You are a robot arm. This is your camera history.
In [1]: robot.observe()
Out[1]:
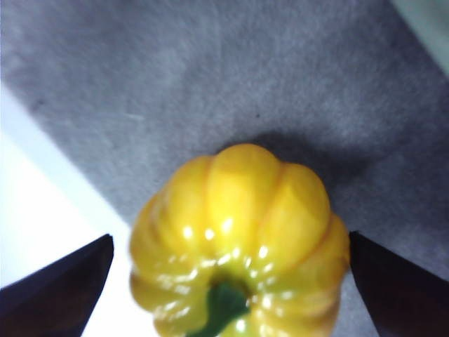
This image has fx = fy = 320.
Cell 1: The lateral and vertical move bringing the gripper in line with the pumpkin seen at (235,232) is 0.00 meters right and 0.02 meters up.
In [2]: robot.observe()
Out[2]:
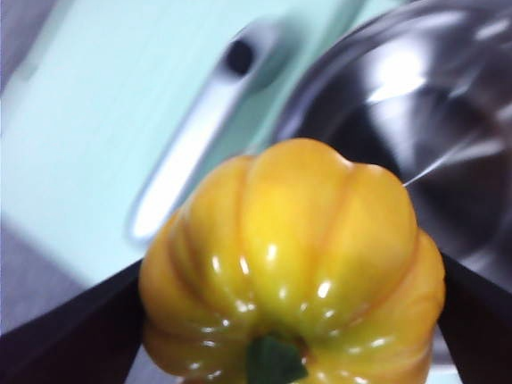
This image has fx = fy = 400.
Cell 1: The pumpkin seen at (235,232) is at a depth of 0.09 meters.
